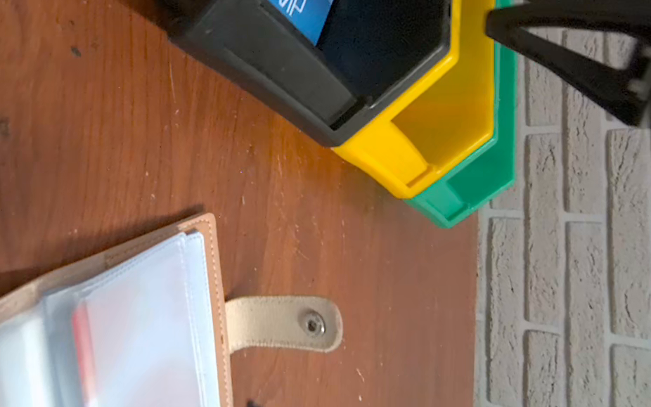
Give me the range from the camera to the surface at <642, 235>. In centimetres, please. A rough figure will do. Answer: 77
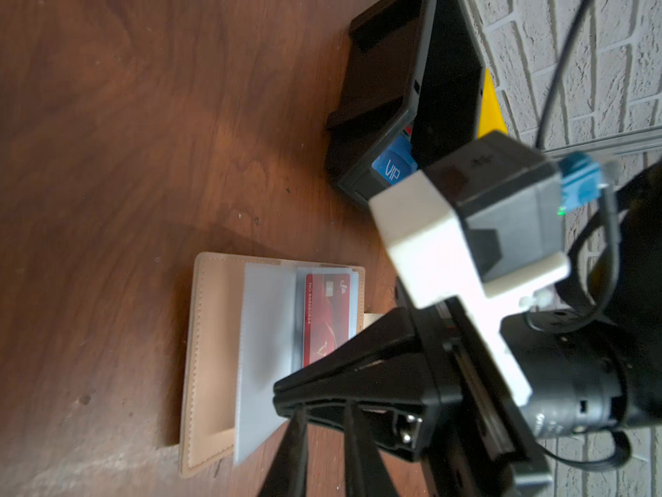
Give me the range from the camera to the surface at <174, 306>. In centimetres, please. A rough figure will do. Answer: 15
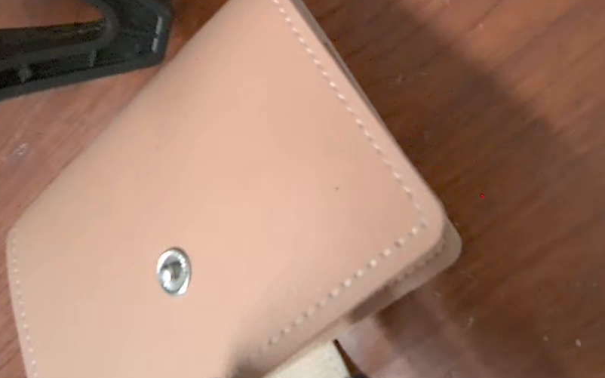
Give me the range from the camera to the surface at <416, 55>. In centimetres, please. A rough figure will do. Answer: 12
